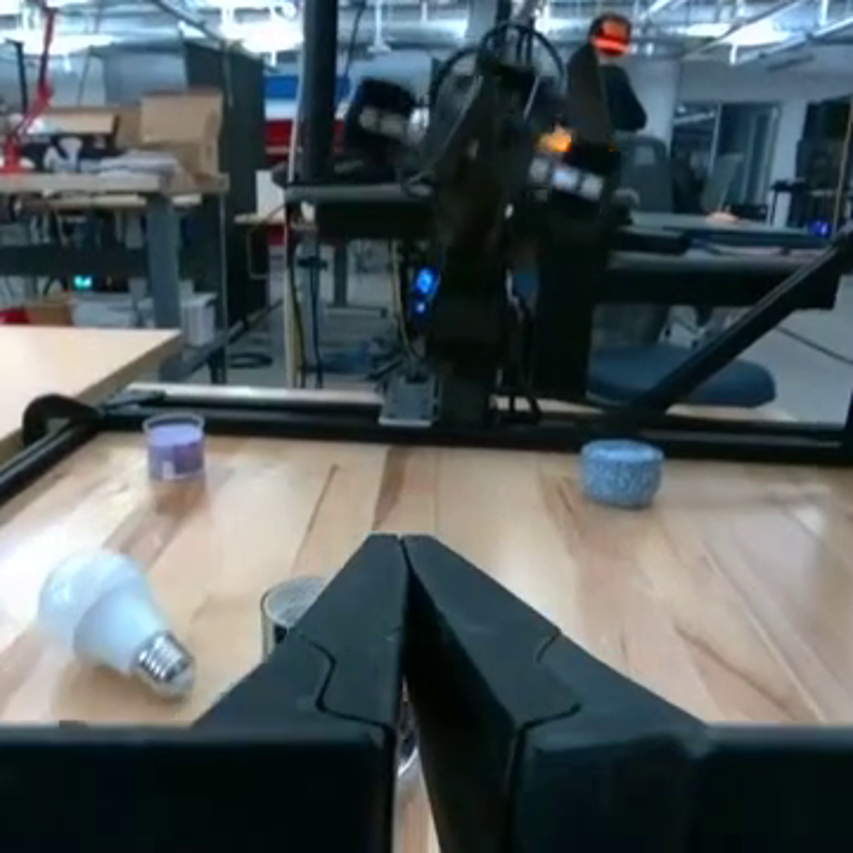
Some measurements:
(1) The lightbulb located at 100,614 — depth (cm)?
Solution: around 37.3 cm
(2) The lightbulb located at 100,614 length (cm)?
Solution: around 7.6 cm
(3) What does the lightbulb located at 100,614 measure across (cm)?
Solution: around 4.4 cm
